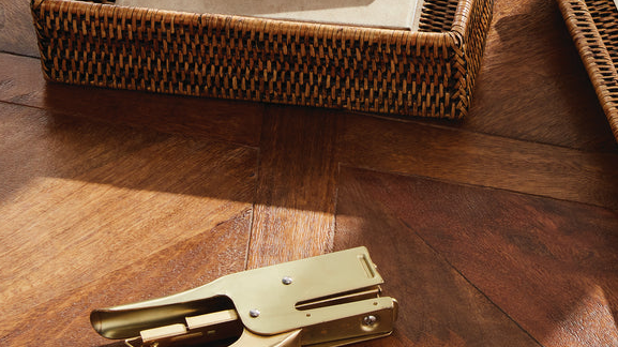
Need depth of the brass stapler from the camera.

I'd say 128 cm.

